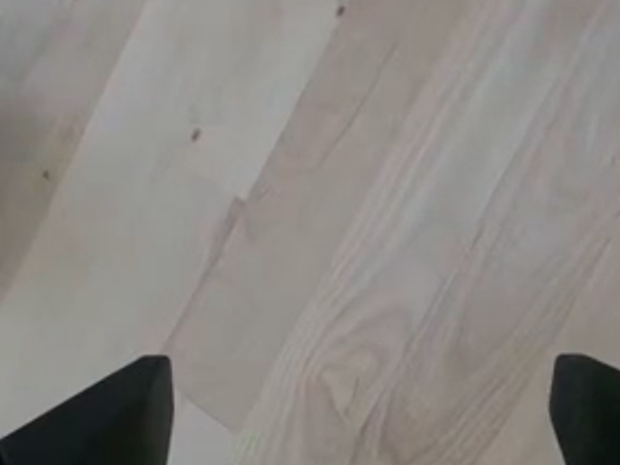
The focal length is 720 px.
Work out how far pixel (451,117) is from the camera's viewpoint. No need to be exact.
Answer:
0.30m
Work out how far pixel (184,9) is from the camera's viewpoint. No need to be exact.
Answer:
0.34m
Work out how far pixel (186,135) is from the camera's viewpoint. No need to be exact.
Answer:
0.33m
